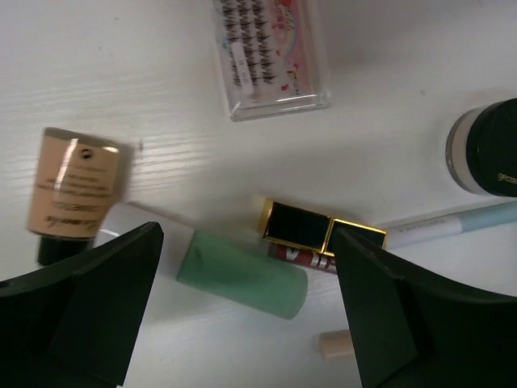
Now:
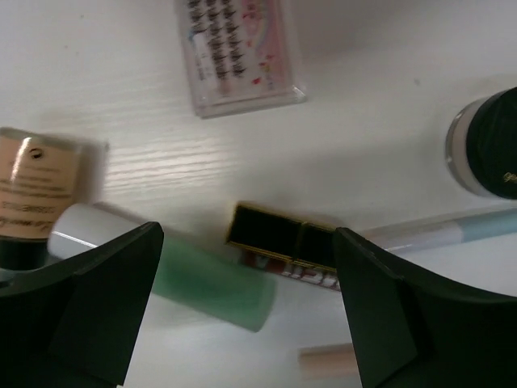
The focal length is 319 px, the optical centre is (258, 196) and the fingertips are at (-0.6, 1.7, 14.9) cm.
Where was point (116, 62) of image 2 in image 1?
[151, 64]
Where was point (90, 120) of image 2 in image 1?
[124, 121]
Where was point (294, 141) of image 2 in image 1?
[317, 143]
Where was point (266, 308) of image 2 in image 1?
[300, 296]
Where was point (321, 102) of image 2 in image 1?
[342, 108]
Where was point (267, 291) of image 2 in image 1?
[299, 281]
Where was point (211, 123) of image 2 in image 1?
[242, 125]
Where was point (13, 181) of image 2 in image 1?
[62, 181]
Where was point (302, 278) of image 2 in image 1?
[327, 268]
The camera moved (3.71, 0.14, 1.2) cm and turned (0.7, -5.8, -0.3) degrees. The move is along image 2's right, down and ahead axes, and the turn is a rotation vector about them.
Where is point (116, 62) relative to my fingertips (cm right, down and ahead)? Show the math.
Same point in image 1: (151, 64)
Lens distortion: small
With the camera's turn undone = (151, 64) rotated by (-0.7, 5.8, 0.3) degrees = (187, 72)
Parallax in x = 187 - 116 = 71 px
Pixels from centre = 187 - 258 = -71 px
Depth = (focal length * move right - pixels from centre * move ahead) / parallax = (319 * 3.71 - (-71) * 1.2) / 71 = (1183.49 - (-85.2)) / 71 = 1268.69 / 71 = 17.9 cm
Right of the camera ~ -8.1 cm
Down from the camera ~ -7.6 cm
From the fingertips = (right, down, depth) - fingertips = (-8.1, -7.6, 17.9) - (-0.6, 1.7, 14.9) = (-7.5, -9.3, 3.0) cm
Between the fingers? no
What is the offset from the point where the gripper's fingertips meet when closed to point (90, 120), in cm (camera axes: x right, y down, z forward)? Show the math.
Same point in image 1: (124, 121)
Lens distortion: small
With the camera's turn undone = (124, 121) rotated by (-0.7, 5.8, 0.3) degrees = (161, 127)
Parallax in x = 161 - 90 = 71 px
Pixels from centre = 161 - 258 = -97 px
Depth = (focal length * move right - pixels from centre * move ahead) / parallax = (319 * 3.71 - (-97) * 1.2) / 71 = (1183.49 - (-116.4)) / 71 = 1299.89 / 71 = 18.3 cm
Right of the camera ~ -9.8 cm
Down from the camera ~ -4.4 cm
From the fingertips = (right, down, depth) - fingertips = (-9.8, -4.4, 18.3) - (-0.6, 1.7, 14.9) = (-9.2, -6.1, 3.4) cm
Between the fingers? no
